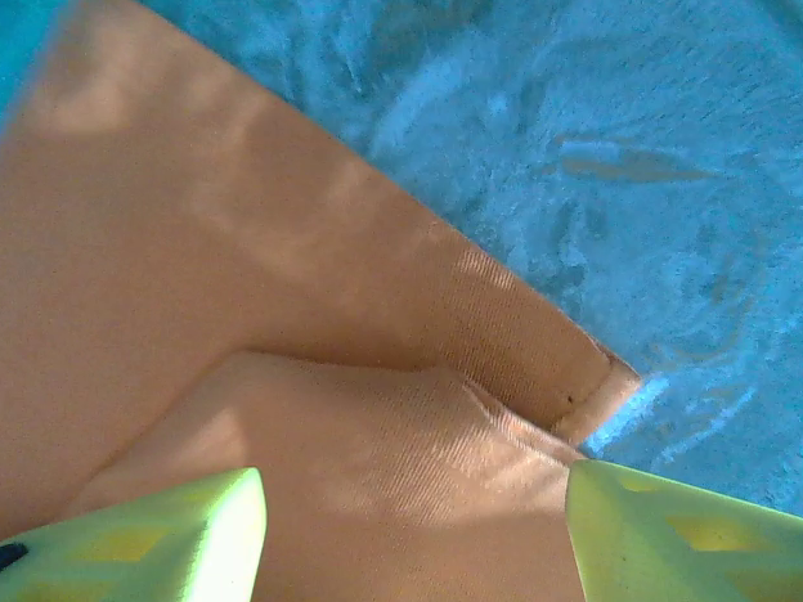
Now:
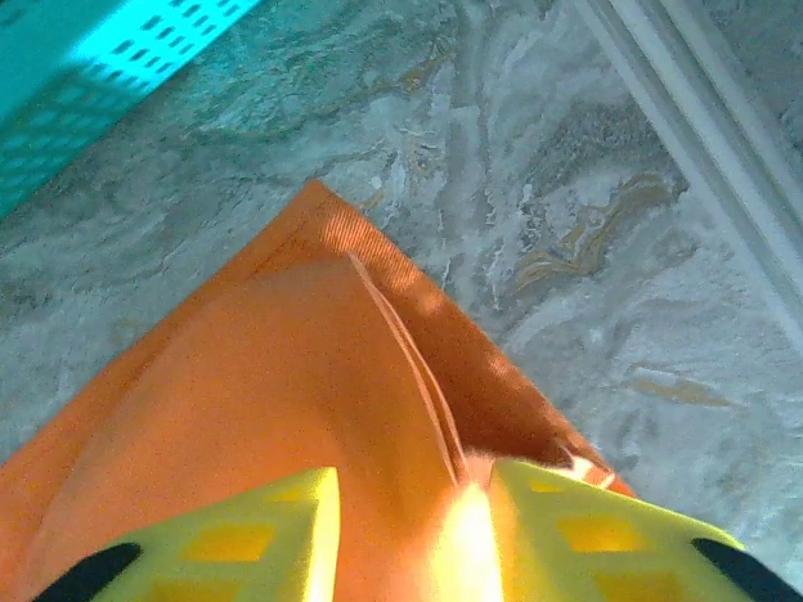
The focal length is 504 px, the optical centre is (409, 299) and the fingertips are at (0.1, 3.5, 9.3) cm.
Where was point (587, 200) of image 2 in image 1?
out of view
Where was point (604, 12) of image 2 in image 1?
out of view
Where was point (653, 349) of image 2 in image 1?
[579, 112]
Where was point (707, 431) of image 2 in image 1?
[676, 219]
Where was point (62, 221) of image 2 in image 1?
out of view
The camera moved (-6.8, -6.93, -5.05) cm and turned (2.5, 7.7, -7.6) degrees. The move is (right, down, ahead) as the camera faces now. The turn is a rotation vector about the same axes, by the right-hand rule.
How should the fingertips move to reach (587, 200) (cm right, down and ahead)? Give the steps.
Match in image 1: out of view, so can't triangulate
Depth: about 21.3 cm
Right of the camera = (x - centre x) * depth / focal length = (587 - 409) * 21.3 / 504 = 7.5 cm
Down from the camera = (y - centre y) * depth / focal length = (200 - 299) * 21.3 / 504 = -4.2 cm
From the fingertips = (right, down, depth) - fingertips = (7.5, -4.2, 21.3) - (0.1, 3.5, 9.3) = (7.4, -7.7, 12.0) cm
Between the fingers? no
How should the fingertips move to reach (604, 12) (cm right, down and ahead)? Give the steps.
Match in image 1: out of view, so can't triangulate
Depth: about 20.4 cm
Right of the camera: about 8.0 cm
Down from the camera: about -11.8 cm
From the fingertips = (right, down, depth) - fingertips = (8.0, -11.8, 20.4) - (0.1, 3.5, 9.3) = (7.9, -15.3, 11.1) cm
Between the fingers? no
